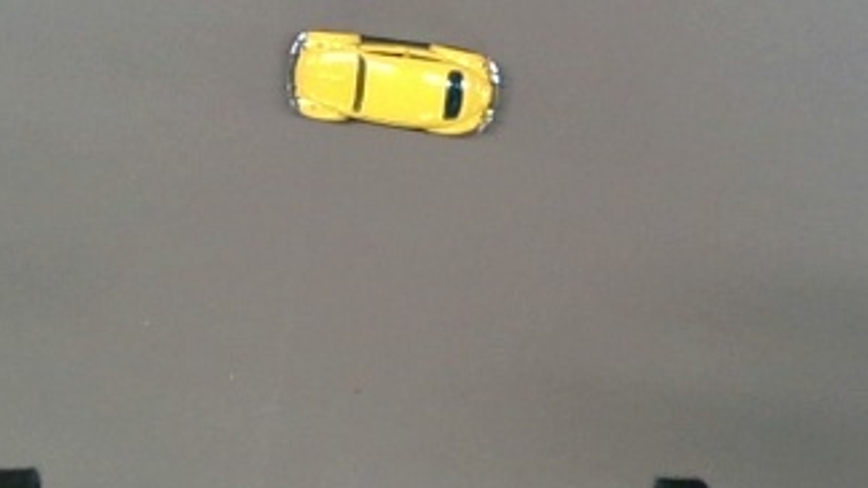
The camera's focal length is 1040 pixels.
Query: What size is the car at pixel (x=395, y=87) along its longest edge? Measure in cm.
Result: 11.1 cm
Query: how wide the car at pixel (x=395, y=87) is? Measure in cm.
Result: 4.3 cm
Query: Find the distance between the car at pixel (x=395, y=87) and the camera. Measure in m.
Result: 0.537 m
